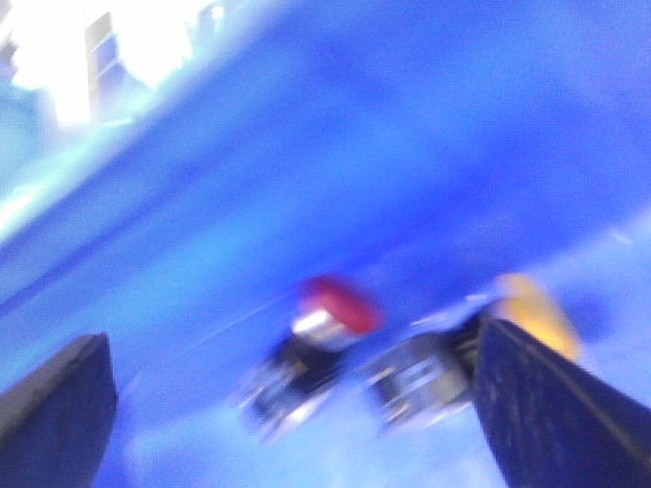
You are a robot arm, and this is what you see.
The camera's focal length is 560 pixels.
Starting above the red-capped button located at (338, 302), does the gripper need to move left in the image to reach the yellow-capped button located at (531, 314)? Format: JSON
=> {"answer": "no"}
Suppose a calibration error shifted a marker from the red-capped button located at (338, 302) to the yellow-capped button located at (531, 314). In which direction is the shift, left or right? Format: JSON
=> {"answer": "right"}
